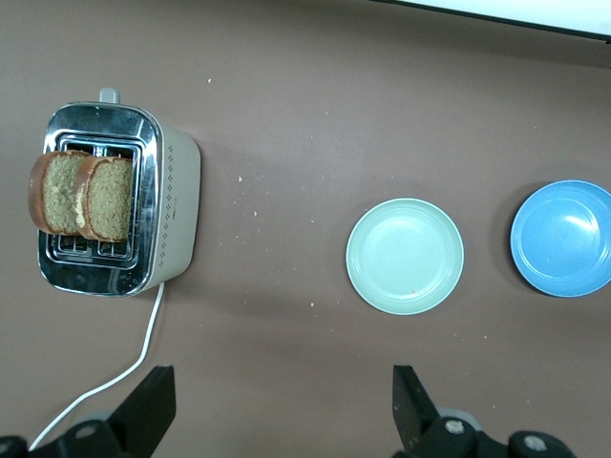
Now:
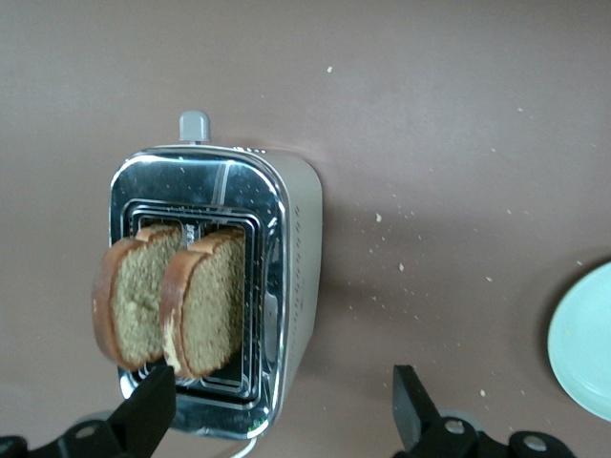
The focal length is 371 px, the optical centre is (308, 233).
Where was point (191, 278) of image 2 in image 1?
[96, 168]
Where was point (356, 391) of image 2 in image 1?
[224, 309]
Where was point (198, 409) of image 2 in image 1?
[94, 273]
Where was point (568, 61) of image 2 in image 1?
[351, 87]
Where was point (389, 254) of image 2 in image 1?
[247, 204]
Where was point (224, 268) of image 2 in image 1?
[120, 176]
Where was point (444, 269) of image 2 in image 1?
[283, 215]
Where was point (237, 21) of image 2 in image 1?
[149, 45]
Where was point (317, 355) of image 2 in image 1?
[196, 282]
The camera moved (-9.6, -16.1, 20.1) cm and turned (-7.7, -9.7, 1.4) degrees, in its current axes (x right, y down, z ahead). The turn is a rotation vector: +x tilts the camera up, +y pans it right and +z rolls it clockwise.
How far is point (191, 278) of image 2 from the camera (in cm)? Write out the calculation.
Same point in image 1: (96, 168)
Lens distortion: small
Without the rotation = (96, 168) rotated by (7.7, 9.7, -1.4) degrees = (166, 127)
Disparity in y = 127 - 278 = -151 px
Pixels from centre = 127 - 233 = -106 px
Depth = (focal length · move down - pixels from centre · move ahead) / disparity = (371 · (-16.1) - (-106) · 20.1) / (-151) = (-5973.1 - (-2130.6)) / (-151) = -3842.5 / (-151) = 25.4 cm
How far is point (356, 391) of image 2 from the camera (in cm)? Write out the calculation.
Same point in image 1: (224, 309)
Lens distortion: small
Without the rotation = (224, 309) rotated by (7.7, 9.7, -1.4) degrees = (290, 258)
Disparity in y = 258 - 391 = -133 px
Pixels from centre = 258 - 233 = 25 px
Depth = (focal length · move down - pixels from centre · move ahead) / disparity = (371 · (-16.1) - 25 · 20.1) / (-133) = (-5973.1 - 502.5) / (-133) = -6475.6 / (-133) = 48.7 cm
